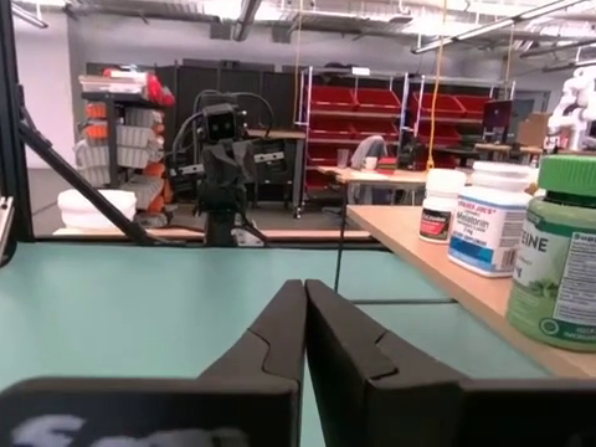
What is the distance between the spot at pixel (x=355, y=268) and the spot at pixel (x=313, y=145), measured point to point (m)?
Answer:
I get 3.692m.
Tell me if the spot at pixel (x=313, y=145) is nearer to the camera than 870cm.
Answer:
Yep
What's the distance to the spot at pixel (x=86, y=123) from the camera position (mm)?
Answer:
Estimated at 2444mm.
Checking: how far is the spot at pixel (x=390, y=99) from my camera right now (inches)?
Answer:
181.3in or so.
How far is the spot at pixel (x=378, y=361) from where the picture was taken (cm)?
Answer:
The depth is 6.4cm.
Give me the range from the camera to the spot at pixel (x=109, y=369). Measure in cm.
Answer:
I'd estimate 39.1cm.
